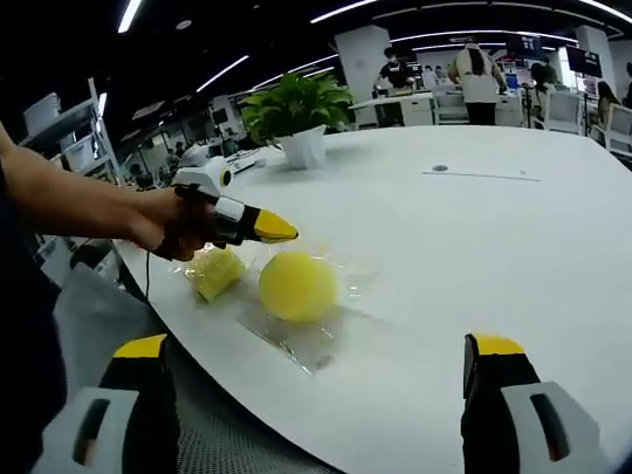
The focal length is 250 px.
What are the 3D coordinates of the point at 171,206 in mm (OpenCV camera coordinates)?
(-175, -36, 261)

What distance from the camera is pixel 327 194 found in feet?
1.916

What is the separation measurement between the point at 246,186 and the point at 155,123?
6.044 metres

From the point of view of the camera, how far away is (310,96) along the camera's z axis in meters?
0.686

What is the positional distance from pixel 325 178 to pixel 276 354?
55.3 cm

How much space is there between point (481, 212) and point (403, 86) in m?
4.253

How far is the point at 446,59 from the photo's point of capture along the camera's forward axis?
4302mm

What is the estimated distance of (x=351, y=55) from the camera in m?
4.367

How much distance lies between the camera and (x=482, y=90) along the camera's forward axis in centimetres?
180.9

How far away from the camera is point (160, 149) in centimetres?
509.2

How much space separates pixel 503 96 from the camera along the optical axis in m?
1.913

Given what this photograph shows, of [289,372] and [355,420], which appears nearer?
[355,420]

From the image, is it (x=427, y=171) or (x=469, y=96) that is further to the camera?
(x=469, y=96)

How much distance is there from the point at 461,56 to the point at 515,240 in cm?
273.5

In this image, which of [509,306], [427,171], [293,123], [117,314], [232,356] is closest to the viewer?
[509,306]

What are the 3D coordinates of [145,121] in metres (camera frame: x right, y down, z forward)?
(-4.311, -2.886, 4.631)

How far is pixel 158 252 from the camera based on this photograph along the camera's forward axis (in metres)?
0.271

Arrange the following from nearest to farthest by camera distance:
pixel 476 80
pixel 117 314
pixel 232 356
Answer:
1. pixel 232 356
2. pixel 117 314
3. pixel 476 80

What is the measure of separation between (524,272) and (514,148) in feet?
1.971

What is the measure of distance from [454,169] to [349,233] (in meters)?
0.342

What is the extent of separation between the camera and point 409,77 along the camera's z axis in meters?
3.410

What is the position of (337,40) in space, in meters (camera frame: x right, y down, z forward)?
(0.473, -4.429, 4.262)
